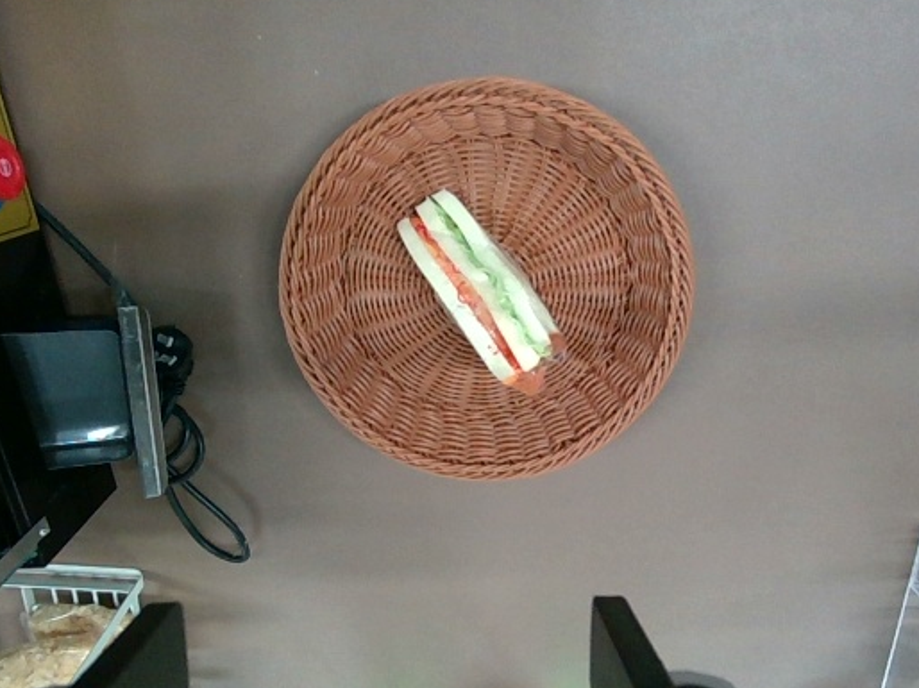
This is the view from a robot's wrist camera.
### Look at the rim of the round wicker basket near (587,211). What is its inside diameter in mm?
275

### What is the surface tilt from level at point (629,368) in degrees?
61

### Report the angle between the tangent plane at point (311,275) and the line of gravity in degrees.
30

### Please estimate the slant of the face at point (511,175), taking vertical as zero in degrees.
83

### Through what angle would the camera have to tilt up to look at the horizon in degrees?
70

